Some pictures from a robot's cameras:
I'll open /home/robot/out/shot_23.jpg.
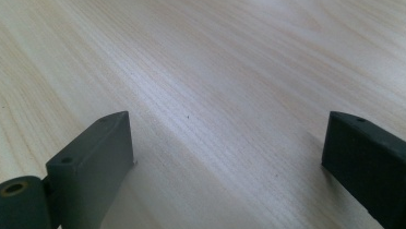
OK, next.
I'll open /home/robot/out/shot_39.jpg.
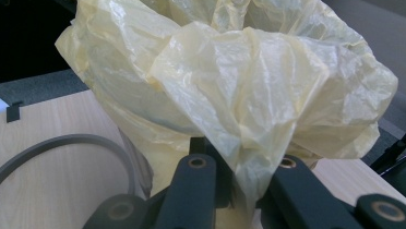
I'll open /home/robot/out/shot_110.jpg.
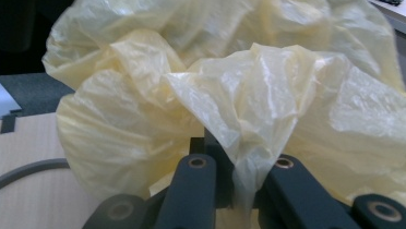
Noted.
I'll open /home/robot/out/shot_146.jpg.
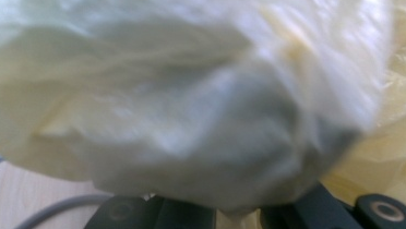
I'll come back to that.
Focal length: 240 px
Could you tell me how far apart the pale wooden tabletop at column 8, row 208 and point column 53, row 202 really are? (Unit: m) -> 0.063 meters.
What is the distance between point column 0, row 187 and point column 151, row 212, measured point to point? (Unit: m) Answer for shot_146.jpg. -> 0.453 meters.
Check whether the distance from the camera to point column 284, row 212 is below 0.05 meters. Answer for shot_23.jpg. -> No.
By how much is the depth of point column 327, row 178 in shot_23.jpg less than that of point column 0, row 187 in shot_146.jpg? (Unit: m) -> 0.283 meters.
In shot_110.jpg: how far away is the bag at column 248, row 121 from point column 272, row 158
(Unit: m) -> 0.014 meters.
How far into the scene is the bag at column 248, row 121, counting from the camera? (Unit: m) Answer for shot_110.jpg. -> 0.081 meters.
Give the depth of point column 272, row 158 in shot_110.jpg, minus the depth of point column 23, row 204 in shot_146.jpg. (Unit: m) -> -0.288 meters.
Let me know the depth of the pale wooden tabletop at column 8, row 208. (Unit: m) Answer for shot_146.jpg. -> 0.357 meters.
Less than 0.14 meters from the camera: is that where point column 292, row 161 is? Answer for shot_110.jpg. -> Yes.
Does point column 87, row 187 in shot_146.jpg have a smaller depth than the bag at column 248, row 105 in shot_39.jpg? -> No.
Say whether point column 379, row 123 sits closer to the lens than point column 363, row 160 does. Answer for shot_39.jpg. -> No.
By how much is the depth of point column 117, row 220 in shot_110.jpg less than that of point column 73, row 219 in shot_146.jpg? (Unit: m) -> 0.290 meters.
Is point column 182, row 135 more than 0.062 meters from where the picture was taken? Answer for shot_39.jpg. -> Yes.
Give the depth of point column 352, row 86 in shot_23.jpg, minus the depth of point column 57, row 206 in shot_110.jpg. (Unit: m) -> -0.223 meters.
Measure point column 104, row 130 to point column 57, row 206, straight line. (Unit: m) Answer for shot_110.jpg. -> 0.298 meters.
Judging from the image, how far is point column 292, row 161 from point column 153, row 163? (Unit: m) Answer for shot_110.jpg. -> 0.076 meters.
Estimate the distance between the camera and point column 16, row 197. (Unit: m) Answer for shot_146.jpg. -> 0.372 meters.
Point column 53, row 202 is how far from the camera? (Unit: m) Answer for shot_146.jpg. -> 0.365 meters.
